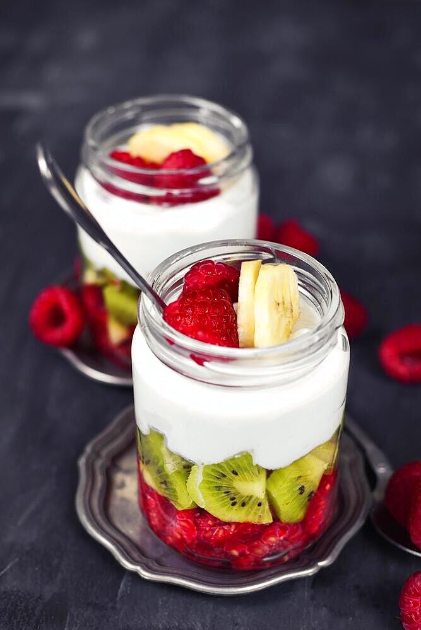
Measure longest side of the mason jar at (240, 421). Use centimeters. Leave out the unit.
10.4

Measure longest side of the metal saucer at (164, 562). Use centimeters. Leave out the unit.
9.6

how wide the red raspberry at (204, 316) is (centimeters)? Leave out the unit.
2.2

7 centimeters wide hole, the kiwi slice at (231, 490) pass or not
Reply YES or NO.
YES

